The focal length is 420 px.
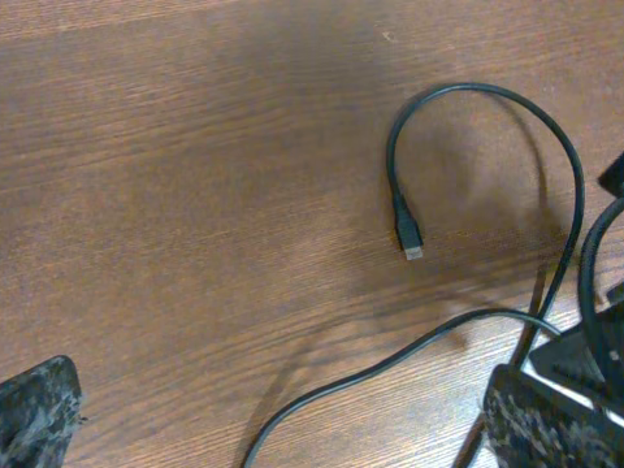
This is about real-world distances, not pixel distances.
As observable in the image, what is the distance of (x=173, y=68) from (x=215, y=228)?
11.9 cm

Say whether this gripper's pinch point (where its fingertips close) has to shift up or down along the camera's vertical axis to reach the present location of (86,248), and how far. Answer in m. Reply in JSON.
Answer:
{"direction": "up", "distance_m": 0.024}

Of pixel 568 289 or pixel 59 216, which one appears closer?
pixel 59 216

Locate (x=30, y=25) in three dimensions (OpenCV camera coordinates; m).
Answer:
(-0.195, -0.145, 0.281)

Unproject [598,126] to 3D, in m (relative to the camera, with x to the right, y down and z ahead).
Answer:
(0.232, -0.087, 0.351)

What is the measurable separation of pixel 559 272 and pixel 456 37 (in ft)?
0.653

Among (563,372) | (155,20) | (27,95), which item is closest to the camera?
(563,372)

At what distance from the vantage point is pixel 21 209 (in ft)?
0.843

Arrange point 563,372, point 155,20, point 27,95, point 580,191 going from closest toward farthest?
point 563,372, point 27,95, point 155,20, point 580,191

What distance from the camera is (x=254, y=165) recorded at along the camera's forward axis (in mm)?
291

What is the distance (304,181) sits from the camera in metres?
0.296

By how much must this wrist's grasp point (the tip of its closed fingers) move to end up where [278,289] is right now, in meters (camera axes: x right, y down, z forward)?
(-0.016, 0.002, 0.183)

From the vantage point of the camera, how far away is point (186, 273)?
10.59 inches

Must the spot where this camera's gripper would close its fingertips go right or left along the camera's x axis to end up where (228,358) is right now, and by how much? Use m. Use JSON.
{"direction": "left", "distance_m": 0.047}

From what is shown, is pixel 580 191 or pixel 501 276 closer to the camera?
pixel 501 276

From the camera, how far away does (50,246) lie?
0.256 metres

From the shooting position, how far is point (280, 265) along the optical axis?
28.1cm

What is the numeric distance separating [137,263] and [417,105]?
0.231 meters

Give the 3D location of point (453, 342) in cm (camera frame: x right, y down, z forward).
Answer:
(9.6, 7.4, 29.4)

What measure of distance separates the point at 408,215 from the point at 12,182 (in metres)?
0.264

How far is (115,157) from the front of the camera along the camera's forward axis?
0.274 metres

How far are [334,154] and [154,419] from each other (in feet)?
0.688

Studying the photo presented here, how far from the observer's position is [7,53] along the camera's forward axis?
274 mm

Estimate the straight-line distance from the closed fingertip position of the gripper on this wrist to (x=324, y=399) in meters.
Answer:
0.190

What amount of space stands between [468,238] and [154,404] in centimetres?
23.9

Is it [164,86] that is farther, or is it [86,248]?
[164,86]

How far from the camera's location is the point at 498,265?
311mm
